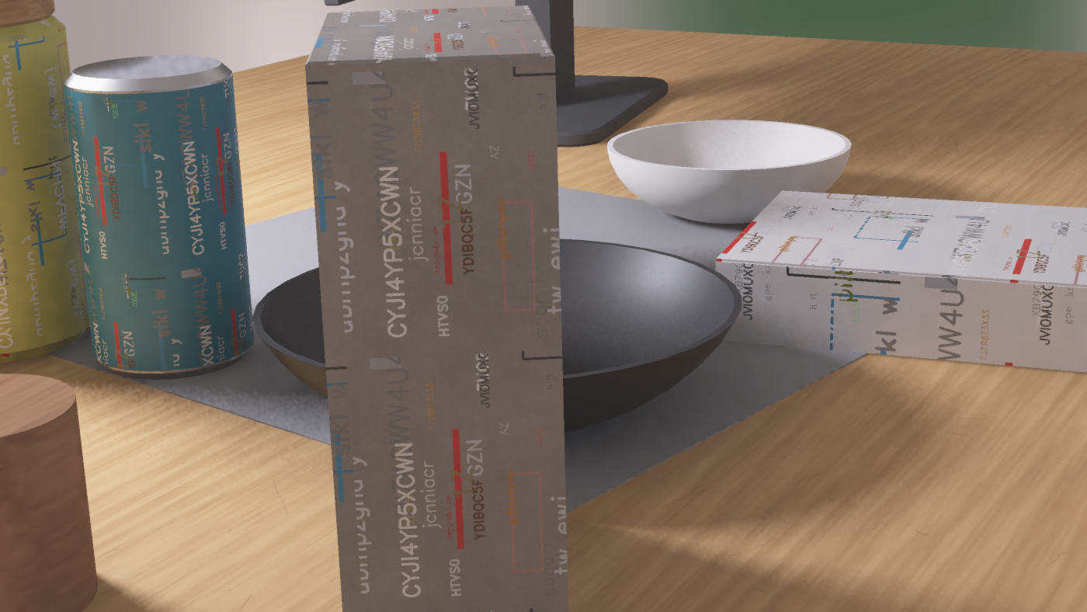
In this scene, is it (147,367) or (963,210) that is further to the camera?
(963,210)

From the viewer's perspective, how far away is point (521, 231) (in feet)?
1.37

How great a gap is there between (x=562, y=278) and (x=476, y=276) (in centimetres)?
29.0

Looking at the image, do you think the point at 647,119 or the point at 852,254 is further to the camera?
the point at 647,119

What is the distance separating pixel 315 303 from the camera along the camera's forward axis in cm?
67.1

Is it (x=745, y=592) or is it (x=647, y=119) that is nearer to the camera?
(x=745, y=592)

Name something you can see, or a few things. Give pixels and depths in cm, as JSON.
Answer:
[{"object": "box", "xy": [441, 307], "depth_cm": 42.2}]

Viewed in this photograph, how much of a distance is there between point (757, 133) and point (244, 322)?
1.251 feet

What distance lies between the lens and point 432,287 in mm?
421

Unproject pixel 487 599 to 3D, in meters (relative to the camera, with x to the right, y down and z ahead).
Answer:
(-0.015, 0.078, 0.447)

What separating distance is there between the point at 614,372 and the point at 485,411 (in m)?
0.13

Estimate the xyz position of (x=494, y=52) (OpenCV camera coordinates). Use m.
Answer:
(-0.012, -0.062, 0.409)

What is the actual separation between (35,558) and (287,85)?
36.04 inches

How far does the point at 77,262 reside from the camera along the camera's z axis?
2.349ft

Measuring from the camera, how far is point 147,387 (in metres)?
0.67

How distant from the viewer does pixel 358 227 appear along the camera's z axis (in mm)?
415

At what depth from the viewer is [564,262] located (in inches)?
28.04

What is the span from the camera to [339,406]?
1.405 feet
